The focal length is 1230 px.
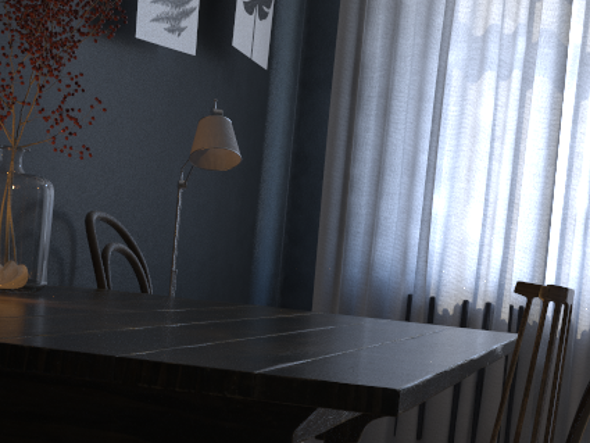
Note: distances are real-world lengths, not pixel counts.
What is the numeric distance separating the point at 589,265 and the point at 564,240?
0.46 feet

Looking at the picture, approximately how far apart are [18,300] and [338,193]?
2.97 metres

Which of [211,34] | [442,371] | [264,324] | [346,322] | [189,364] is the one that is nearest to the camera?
[189,364]

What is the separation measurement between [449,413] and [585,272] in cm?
80

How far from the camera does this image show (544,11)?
4.99 metres

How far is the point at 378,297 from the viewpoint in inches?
201

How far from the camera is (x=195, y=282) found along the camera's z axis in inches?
171

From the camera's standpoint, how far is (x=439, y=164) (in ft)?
16.6

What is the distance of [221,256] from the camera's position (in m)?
4.60

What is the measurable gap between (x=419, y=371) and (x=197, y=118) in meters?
2.81

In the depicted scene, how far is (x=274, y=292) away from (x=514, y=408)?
3.78 feet

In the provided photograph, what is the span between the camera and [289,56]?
5.24 m

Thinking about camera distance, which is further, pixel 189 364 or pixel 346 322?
pixel 346 322

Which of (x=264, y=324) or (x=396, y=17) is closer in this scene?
(x=264, y=324)

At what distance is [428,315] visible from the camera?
198 inches

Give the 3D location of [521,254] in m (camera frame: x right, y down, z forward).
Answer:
(0.92, 0.13, 4.96)

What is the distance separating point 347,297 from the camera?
203 inches

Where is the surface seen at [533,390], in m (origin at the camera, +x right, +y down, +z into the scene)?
(0.96, 0.68, 4.85)

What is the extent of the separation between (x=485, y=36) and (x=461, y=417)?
1545mm

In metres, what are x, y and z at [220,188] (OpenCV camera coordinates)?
(-0.27, -0.12, 4.53)

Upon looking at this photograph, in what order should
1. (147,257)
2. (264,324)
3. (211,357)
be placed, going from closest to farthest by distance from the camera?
(211,357) → (264,324) → (147,257)

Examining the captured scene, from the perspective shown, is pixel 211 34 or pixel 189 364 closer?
pixel 189 364

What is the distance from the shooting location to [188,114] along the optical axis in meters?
4.16
